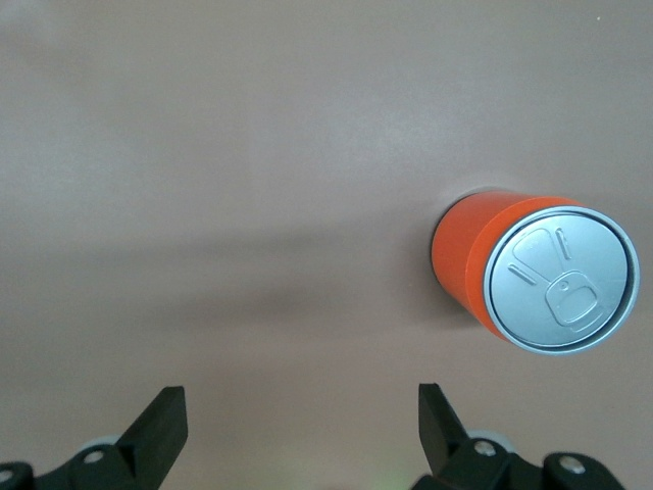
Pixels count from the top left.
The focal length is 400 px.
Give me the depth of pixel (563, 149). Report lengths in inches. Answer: It's roughly 23.0 inches from the lens.
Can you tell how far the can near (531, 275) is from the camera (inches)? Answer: Roughly 16.6 inches from the viewpoint.
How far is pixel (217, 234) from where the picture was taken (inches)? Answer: Around 24.4 inches.
